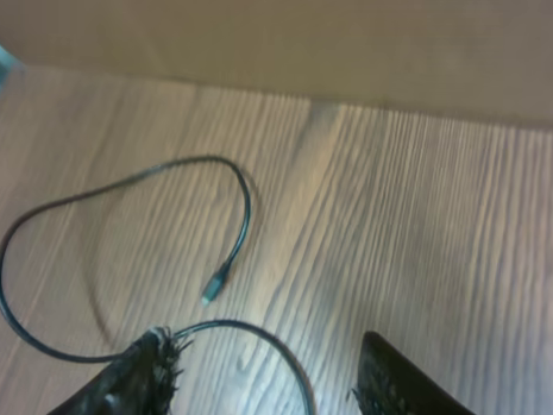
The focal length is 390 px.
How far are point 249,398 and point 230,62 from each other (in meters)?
0.292

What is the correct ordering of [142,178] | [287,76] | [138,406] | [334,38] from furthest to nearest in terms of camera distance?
[142,178]
[287,76]
[334,38]
[138,406]

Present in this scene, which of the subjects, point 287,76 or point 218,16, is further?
point 287,76

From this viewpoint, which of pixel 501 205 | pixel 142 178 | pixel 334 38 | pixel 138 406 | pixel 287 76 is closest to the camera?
pixel 138 406

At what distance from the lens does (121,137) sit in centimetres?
40.2

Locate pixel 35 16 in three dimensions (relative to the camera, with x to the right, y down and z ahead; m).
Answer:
(-0.234, -0.185, 0.367)

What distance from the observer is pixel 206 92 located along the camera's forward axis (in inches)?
15.84

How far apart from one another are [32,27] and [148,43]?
0.132 metres

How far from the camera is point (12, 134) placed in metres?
0.429

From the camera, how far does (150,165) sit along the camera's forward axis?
0.386 meters

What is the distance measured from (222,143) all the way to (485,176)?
23.9 cm

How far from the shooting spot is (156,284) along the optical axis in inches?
13.60

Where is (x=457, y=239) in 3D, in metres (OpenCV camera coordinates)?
(0.147, 0.026, 0.315)

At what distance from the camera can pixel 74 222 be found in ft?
1.245

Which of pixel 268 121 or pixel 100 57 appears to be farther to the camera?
pixel 100 57

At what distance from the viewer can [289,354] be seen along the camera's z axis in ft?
1.013

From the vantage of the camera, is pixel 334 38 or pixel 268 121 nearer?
pixel 334 38

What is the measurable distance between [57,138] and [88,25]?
12.8cm

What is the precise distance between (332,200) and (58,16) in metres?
0.309

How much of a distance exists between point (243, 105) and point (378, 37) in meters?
0.153

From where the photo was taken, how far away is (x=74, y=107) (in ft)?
1.397

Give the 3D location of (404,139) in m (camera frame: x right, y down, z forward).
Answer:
(0.116, -0.061, 0.350)

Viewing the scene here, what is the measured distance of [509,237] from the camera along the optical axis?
310 mm
